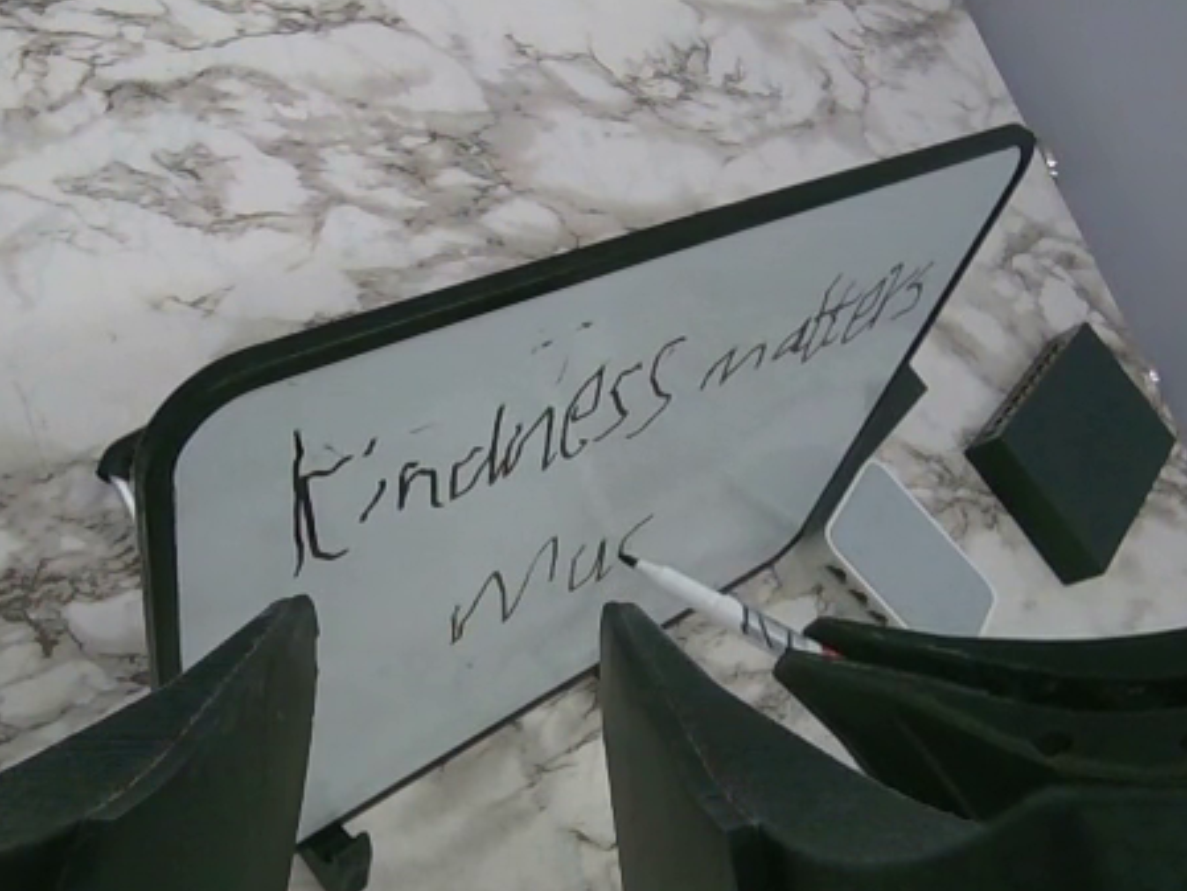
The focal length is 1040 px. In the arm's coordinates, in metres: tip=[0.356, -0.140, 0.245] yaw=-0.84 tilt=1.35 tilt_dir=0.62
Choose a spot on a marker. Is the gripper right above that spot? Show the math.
Marker: at (725, 612)
Spot straight below the gripper: (159, 825)
Error right in the picture ≈ 0.143 m
Error up in the picture ≈ 0.060 m
Picture right, in the arm's axes = (cos(yaw), sin(yaw)) = (cos(-0.84), sin(-0.84)) = (0.667, -0.745)
Picture up, in the arm's axes = (-sin(yaw), cos(yaw)) = (0.745, 0.667)
Move = error right × picture right + error up × picture up = 0.143 × (0.667, -0.745) + 0.060 × (0.745, 0.667) = (0.140, -0.067) m
Target = tip + move = (0.356, -0.140) + (0.140, -0.067) = (0.496, -0.207) m
Distance to move = √(0.140² + (-0.067)²) = 0.155 m
Lined up (within 0.02 m)? 0.155 ≥ 0.02, so no
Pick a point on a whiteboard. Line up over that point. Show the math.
Whiteboard: at (437, 466)
Spot straight below the gripper: (159, 825)
Error right in the picture ≈ 0.021 m
Error up in the picture ≈ 0.056 m
Picture right, in the arm's axes = (cos(yaw), sin(yaw)) = (cos(-0.84), sin(-0.84)) = (0.667, -0.745)
Picture up, in the arm's axes = (-sin(yaw), cos(yaw)) = (0.745, 0.667)
Move = error right × picture right + error up × picture up = 0.021 × (0.667, -0.745) + 0.056 × (0.745, 0.667) = (0.056, 0.022) m
Target = tip + move = (0.356, -0.140) + (0.056, 0.022) = (0.412, -0.118) m
Distance to move = √(0.056² + 0.022²) = 0.060 m
Lined up already (within 0.02 m)? 0.060 ≥ 0.02, so no
